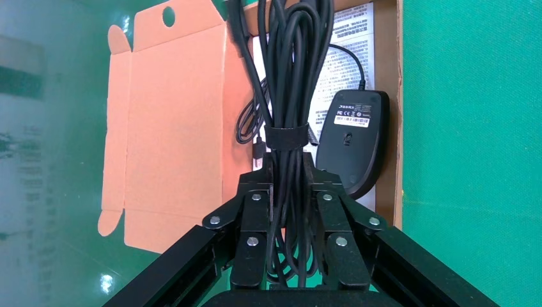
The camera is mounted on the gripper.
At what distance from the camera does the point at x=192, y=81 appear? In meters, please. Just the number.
0.322

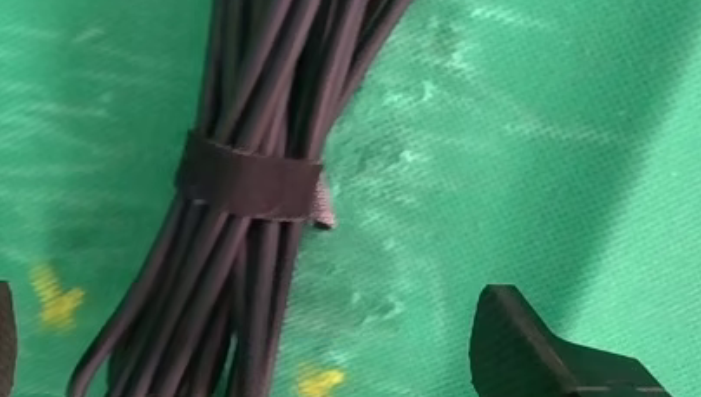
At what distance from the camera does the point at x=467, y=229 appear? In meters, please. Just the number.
0.170

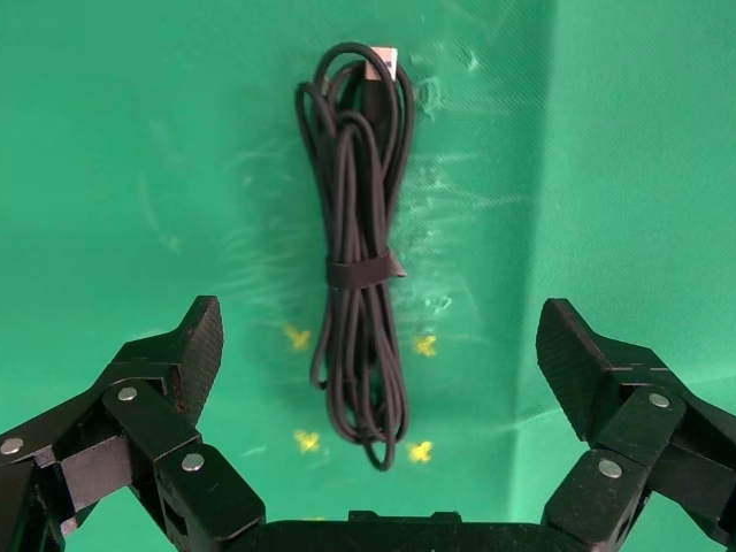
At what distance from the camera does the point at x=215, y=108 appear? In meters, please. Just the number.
0.217

